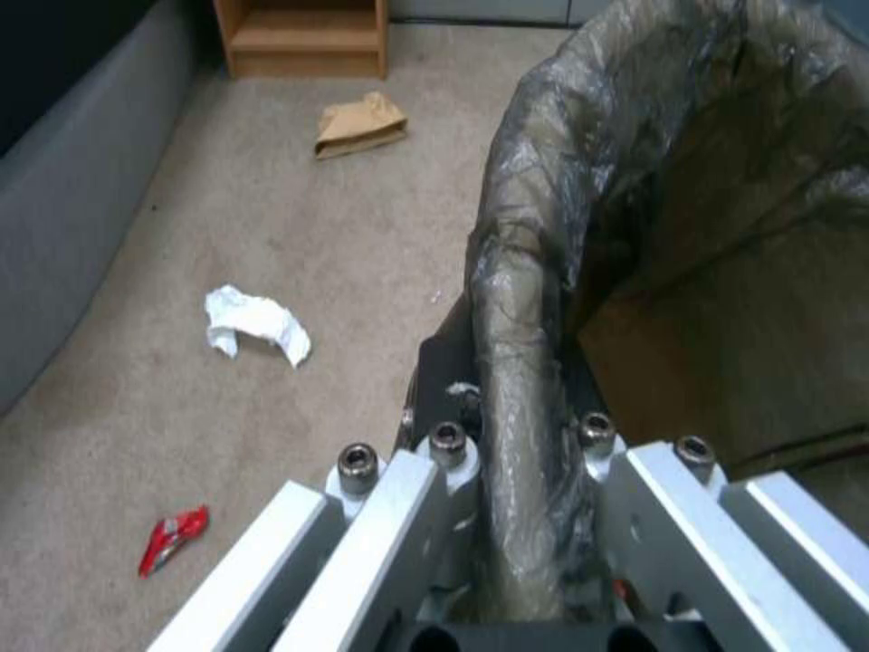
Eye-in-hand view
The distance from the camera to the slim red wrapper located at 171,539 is 19 inches.
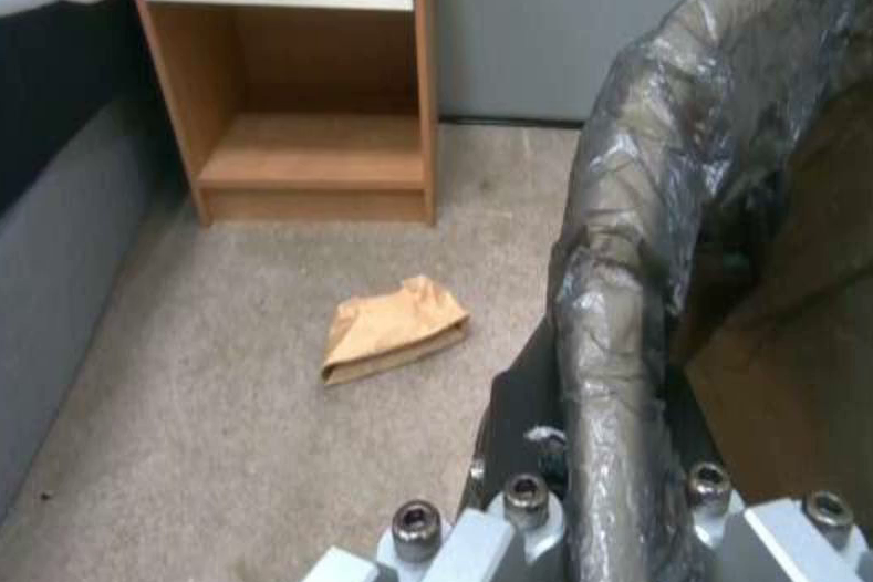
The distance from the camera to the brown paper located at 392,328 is 28 inches.
